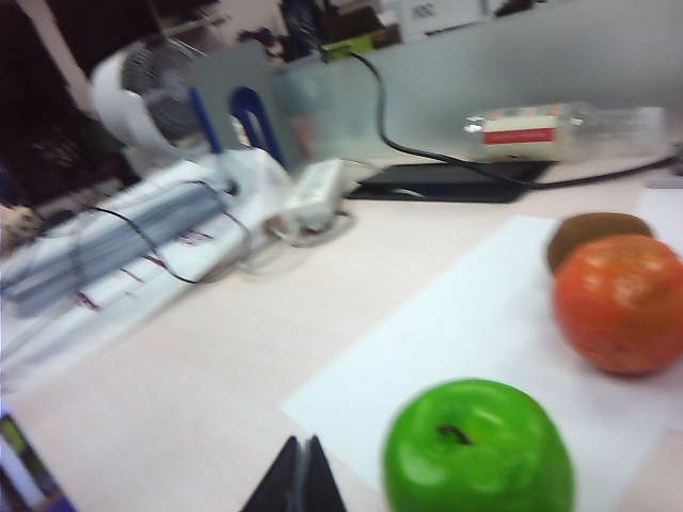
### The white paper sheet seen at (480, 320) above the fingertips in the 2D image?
Yes.

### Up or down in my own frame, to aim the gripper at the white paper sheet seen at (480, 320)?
Down.

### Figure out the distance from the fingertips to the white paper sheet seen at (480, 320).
Roughly 0.29m.

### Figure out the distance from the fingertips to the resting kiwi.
Roughly 0.29m.

